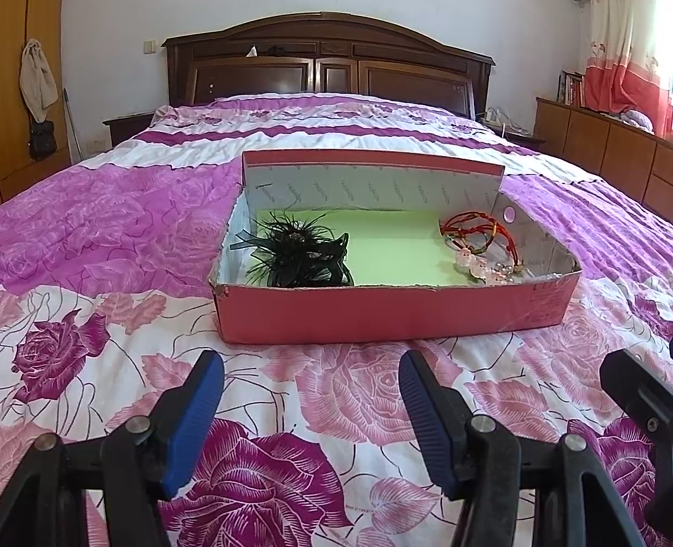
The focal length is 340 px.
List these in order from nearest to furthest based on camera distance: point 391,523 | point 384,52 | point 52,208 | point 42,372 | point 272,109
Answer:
point 391,523 < point 42,372 < point 52,208 < point 272,109 < point 384,52

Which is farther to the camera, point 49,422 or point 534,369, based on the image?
point 534,369

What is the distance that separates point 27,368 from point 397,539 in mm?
240

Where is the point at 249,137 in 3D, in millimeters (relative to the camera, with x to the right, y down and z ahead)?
(-203, -326, 738)

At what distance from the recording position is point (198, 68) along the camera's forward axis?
158.4cm

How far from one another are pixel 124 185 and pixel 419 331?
0.50 metres

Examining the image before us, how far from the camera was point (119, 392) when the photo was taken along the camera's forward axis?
14.9cm

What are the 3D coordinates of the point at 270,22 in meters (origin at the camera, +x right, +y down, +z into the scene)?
(-0.351, -1.471, 1.541)

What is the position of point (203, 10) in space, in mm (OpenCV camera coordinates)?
(-757, -1600, 1446)

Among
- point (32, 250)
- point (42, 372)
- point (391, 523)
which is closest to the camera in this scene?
point (391, 523)

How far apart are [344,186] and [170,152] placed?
0.55 meters

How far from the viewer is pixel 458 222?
354mm

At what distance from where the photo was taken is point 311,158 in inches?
11.79

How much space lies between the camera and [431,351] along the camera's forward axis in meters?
0.21

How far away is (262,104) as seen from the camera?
1.38 m

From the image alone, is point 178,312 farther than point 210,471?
Yes

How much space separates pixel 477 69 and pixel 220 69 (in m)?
1.61

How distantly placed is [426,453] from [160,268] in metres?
0.26

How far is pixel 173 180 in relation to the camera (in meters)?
0.48

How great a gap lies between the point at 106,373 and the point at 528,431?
24.7cm

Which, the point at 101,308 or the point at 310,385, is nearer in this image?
the point at 310,385

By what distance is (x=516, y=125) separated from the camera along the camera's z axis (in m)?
1.94

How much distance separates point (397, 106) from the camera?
146.4 centimetres
